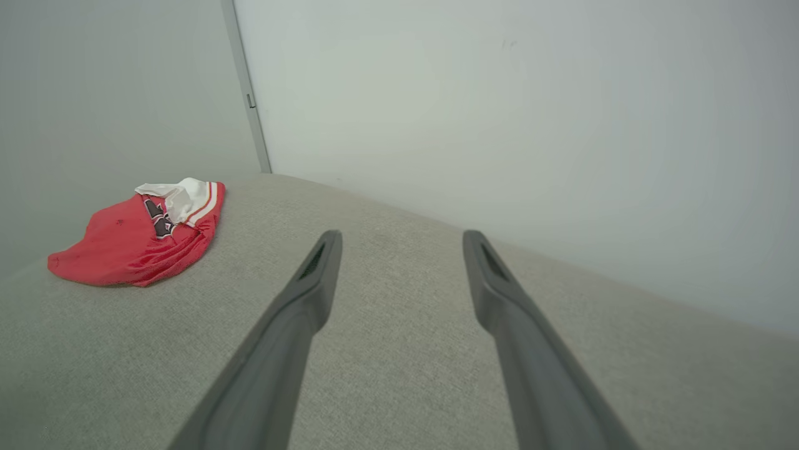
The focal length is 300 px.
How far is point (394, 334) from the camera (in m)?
0.28
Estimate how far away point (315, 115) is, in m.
0.73
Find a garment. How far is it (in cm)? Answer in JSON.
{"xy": [125, 246], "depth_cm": 36.5}
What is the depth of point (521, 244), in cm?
57.9
